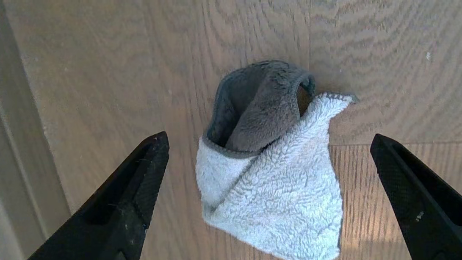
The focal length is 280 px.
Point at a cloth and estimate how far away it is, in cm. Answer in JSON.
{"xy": [273, 195], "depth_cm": 19.1}
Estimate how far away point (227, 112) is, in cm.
18.5
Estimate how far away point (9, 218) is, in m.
0.228
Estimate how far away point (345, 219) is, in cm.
24.9
